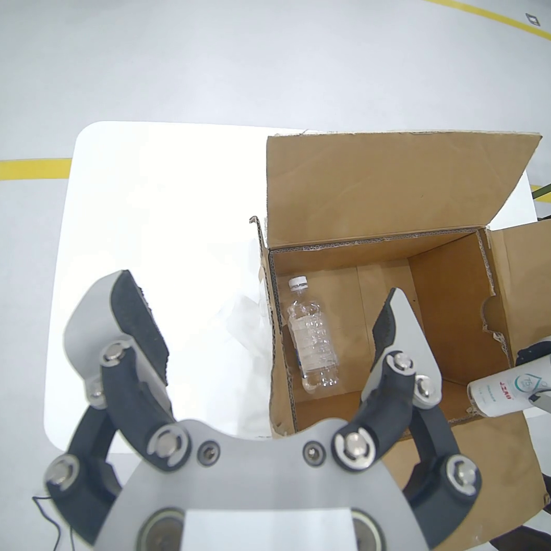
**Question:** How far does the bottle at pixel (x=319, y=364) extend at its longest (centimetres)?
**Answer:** Roughly 17.7 centimetres

